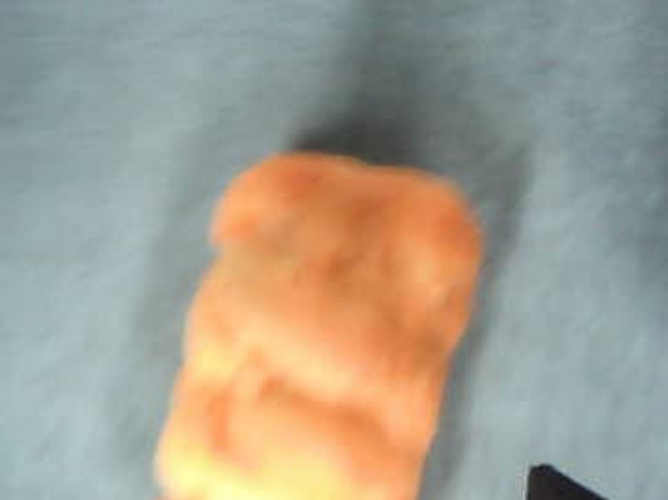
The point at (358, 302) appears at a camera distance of 6.3 in.
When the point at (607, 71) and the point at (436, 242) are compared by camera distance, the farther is the point at (607, 71).
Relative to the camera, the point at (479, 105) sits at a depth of 7.7 in.
